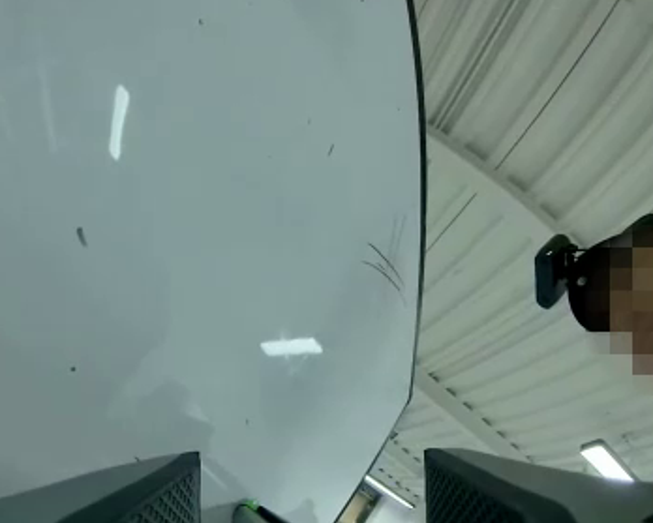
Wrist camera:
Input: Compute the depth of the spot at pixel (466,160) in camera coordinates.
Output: 131.5 cm
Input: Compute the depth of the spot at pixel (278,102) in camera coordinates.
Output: 19.6 cm
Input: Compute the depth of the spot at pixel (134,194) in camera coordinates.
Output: 12.7 cm
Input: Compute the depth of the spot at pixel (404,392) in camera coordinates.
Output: 70.8 cm
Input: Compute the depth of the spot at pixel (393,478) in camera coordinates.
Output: 397.2 cm
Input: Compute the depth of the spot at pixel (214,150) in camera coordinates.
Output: 16.2 cm
